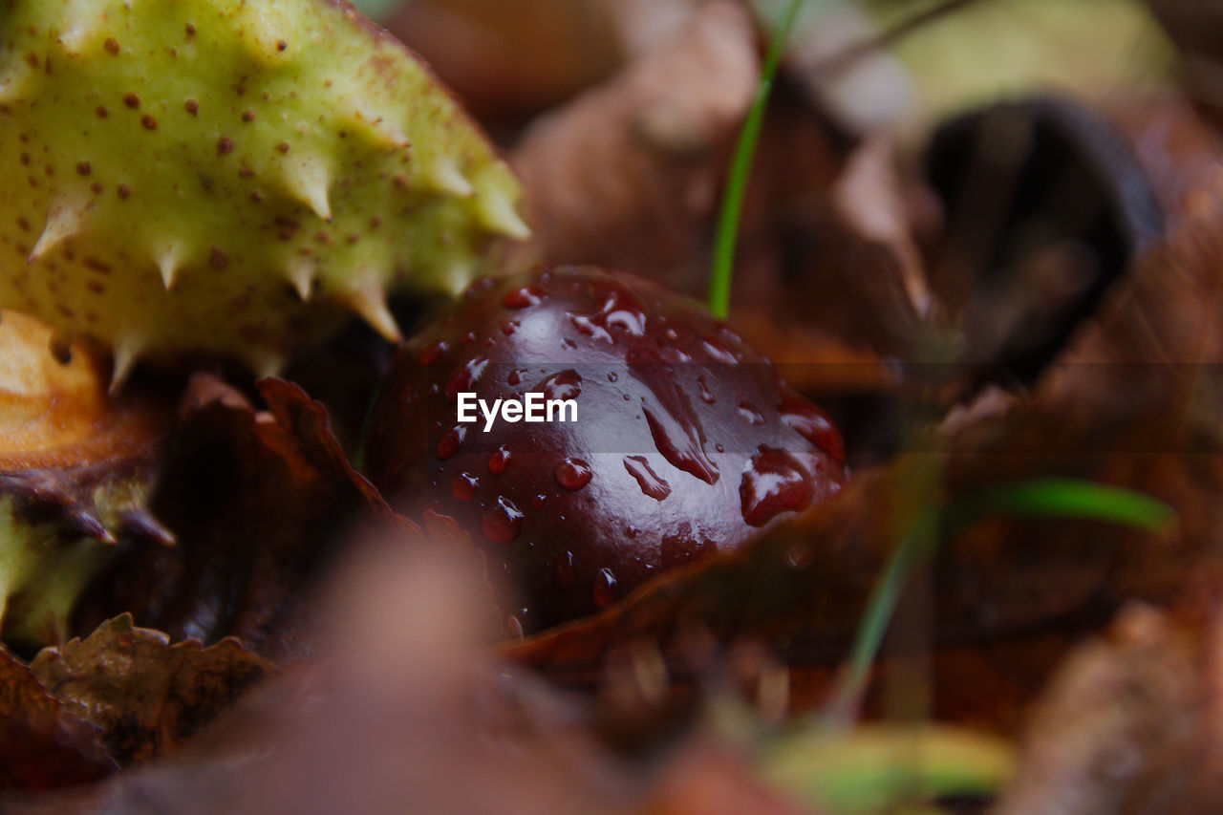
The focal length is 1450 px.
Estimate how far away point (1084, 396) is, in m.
0.111
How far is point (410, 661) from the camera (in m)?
0.068
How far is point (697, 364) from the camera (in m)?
0.098
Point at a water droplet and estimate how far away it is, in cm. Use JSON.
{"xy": [672, 418], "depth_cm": 9.4}
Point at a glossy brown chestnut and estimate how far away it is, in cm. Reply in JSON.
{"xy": [623, 448], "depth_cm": 9.2}
